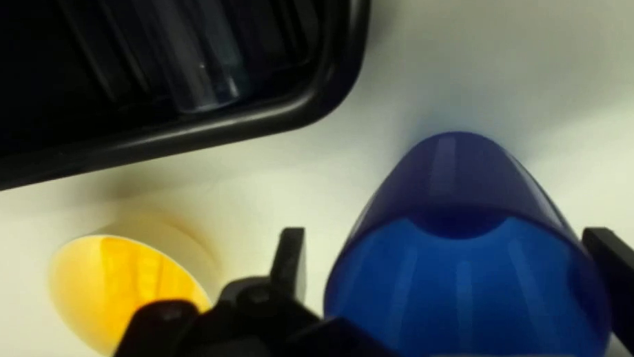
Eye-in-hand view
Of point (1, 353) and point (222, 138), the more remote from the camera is point (1, 353).
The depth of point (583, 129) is 7.5 inches.
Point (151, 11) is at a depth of 6.6 inches.
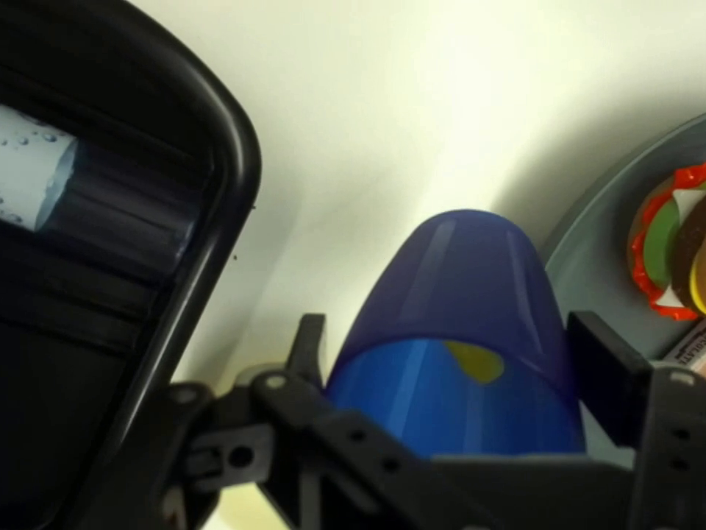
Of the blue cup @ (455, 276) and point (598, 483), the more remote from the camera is the blue cup @ (455, 276).
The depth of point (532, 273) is 6.6 inches.
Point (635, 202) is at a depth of 11.3 inches.
